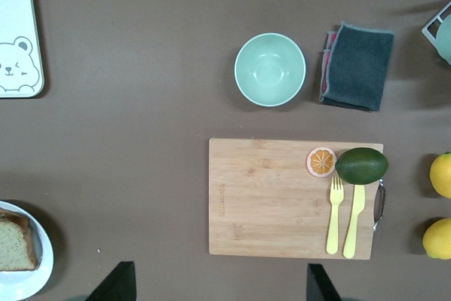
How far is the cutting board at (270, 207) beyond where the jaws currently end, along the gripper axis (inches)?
15.9 inches.

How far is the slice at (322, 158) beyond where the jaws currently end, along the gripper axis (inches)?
15.3 inches.

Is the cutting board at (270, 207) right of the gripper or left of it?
Right.

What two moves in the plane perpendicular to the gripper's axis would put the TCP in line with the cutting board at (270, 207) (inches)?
Right 2.7 inches, down 2.9 inches.

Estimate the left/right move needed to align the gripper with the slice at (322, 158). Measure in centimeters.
Right 16.3 centimeters.

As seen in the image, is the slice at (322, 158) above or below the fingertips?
Above.

